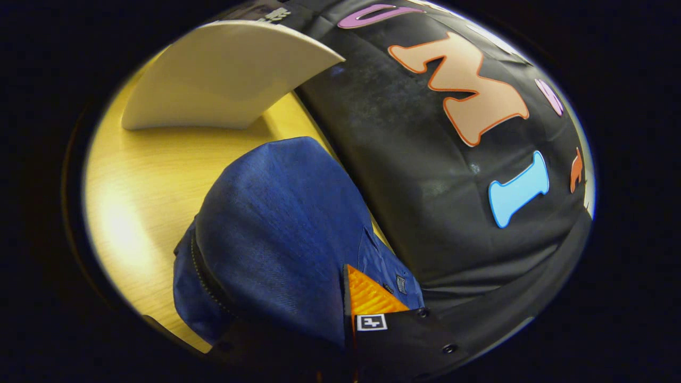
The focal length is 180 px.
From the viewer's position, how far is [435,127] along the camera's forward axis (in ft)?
1.159

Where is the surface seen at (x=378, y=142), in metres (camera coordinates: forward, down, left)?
(0.441, -0.169, -0.103)

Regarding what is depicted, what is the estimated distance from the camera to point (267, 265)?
0.067 metres

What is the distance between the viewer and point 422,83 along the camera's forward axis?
30.9 cm

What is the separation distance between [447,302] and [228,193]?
0.902 metres

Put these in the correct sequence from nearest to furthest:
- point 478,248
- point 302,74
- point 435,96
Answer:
point 302,74 < point 435,96 < point 478,248

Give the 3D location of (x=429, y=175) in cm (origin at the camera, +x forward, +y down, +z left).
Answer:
(41.4, -6.4, -23.8)

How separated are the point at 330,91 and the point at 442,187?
0.466 m

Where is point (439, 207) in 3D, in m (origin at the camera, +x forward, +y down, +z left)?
(0.432, 0.036, -0.282)

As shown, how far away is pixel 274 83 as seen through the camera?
14.5cm

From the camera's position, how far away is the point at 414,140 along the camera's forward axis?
1.297 feet

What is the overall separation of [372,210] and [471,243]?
0.367 m

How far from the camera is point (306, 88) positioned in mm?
474

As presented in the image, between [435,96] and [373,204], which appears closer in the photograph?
[435,96]

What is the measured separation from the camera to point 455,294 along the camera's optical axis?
1.613 feet

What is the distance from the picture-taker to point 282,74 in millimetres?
134

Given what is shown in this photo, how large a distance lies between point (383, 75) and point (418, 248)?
61.9cm

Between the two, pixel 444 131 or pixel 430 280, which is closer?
pixel 444 131

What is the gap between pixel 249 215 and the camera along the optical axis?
7.5cm

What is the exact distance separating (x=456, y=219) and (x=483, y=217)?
9.6cm

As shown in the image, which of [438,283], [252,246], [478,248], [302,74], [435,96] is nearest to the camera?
[252,246]

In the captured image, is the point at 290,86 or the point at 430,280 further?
the point at 430,280

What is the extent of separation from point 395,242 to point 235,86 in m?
0.615
